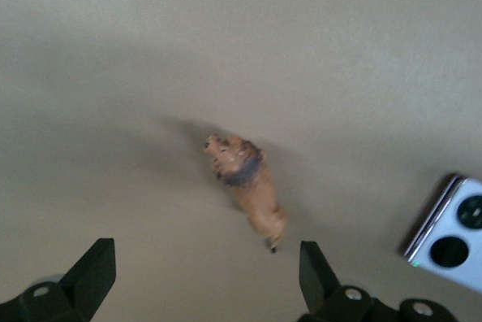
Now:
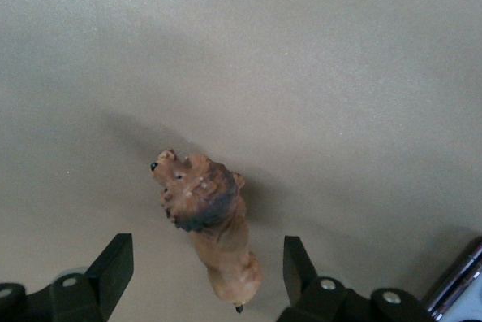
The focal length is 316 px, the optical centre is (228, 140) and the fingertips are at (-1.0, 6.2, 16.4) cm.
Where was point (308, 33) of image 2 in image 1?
[299, 38]
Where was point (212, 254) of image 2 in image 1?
[249, 200]
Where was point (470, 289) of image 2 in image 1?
[445, 212]
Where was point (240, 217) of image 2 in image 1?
[266, 175]
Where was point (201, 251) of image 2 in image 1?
[241, 200]
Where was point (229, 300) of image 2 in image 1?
[265, 235]
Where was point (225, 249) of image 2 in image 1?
[258, 197]
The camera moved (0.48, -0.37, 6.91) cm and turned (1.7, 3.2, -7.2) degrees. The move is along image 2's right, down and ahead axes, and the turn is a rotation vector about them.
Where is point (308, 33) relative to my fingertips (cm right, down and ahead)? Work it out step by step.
In image 1: (299, 38)
Lens distortion: small
Corrected for the turn = (299, 38) rotated by (-1.7, -3.2, 7.2) degrees = (292, 58)
Disparity in y = 58 - 33 = 25 px
Pixels from centre = 58 - 140 = -82 px
Depth = (focal length * move down - pixels from centre * move ahead) / disparity = (316 * (-0.37) - (-82) * 6.91) / 25 = (-116.92 - (-566.62)) / 25 = 449.7 / 25 = 18.0 cm
Right of the camera = (x - centre x) * depth / focal length = (308 - 228) * 18.0 / 316 = 4.6 cm
Down from the camera = (y - centre y) * depth / focal length = (33 - 140) * 18.0 / 316 = -6.1 cm
From the fingertips = (right, down, depth) - fingertips = (4.6, -6.1, 18.0) - (-1.0, 6.2, 16.4) = (5.6, -12.3, 1.6) cm
Between the fingers? no
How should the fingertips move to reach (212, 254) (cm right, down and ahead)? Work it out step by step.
In image 1: (249, 200)
Lens distortion: small
Corrected for the turn = (249, 200) rotated by (-1.7, -3.2, 7.2) degrees = (223, 211)
Disparity in y = 211 - 254 = -43 px
Pixels from centre = 211 - 140 = 71 px
Depth = (focal length * move down - pixels from centre * move ahead) / disparity = (316 * (-0.37) - 71 * 6.91) / (-43) = (-116.92 - 490.61) / (-43) = -607.53 / (-43) = 14.1 cm
Right of the camera = (x - centre x) * depth / focal length = (212 - 228) * 14.1 / 316 = -0.7 cm
Down from the camera = (y - centre y) * depth / focal length = (254 - 140) * 14.1 / 316 = 5.1 cm
From the fingertips = (right, down, depth) - fingertips = (-0.7, 5.1, 14.1) - (-1.0, 6.2, 16.4) = (0.3, -1.1, -2.3) cm
Between the fingers? maybe
